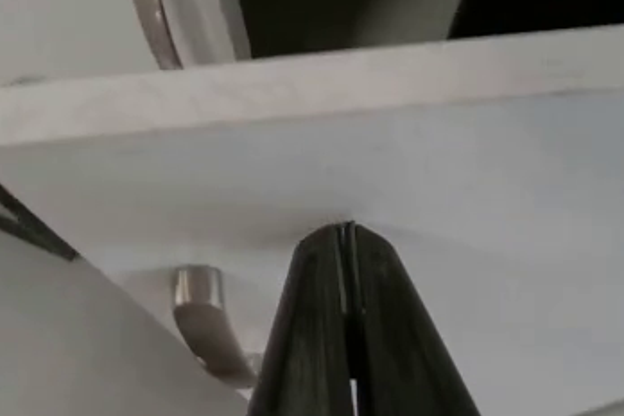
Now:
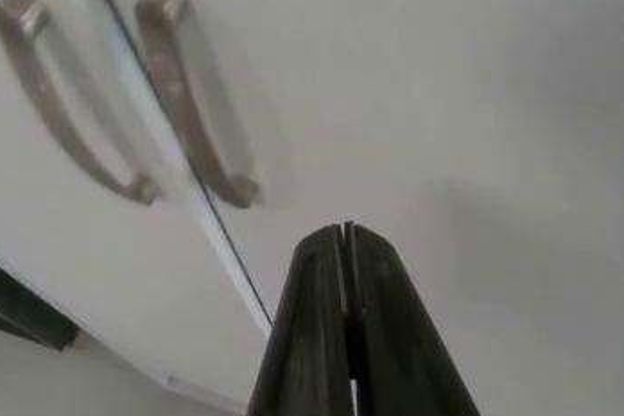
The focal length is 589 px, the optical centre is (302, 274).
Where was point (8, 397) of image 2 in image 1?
[13, 299]
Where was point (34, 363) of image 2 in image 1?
[41, 269]
